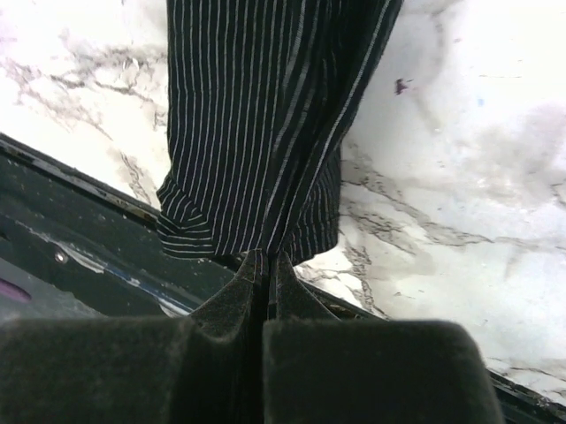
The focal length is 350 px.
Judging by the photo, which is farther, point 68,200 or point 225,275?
point 68,200

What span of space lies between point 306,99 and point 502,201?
11.8cm

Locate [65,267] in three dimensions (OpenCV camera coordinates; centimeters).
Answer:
(-21.3, 5.1, 33.1)

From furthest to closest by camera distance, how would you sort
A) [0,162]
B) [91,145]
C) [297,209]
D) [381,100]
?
[0,162], [91,145], [381,100], [297,209]

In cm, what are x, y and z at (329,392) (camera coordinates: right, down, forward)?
(0.4, 1.5, 2.9)

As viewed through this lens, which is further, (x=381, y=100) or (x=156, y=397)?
(x=381, y=100)

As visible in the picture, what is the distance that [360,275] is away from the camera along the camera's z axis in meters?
0.226

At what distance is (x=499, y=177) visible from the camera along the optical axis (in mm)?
175

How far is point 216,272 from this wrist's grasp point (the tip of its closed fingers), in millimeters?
133

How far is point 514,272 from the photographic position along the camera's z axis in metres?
0.192

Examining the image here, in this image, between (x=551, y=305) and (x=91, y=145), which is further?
(x=91, y=145)

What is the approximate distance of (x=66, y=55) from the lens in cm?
23.6

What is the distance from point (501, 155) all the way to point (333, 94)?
3.71 inches

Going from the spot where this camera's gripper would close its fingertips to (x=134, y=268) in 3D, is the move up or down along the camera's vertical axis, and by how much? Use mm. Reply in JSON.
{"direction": "down", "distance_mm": 27}

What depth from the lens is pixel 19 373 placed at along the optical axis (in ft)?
0.098

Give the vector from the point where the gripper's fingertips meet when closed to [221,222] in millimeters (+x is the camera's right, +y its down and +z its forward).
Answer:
(-33, -15, 63)

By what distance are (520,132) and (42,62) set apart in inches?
12.05

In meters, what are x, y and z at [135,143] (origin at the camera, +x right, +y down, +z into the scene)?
(-0.107, -0.051, 0.246)

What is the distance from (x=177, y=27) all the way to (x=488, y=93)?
156mm

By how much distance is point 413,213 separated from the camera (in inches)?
7.80

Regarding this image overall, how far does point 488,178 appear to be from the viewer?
0.581 feet

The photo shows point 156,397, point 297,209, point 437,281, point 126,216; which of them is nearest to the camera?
point 156,397

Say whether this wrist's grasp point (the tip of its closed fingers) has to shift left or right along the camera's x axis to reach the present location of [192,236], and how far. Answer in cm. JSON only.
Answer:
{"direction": "left", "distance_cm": 5.6}

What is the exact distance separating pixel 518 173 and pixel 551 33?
6.2 cm

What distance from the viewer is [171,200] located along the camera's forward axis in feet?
0.742

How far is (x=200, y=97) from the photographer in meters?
0.187
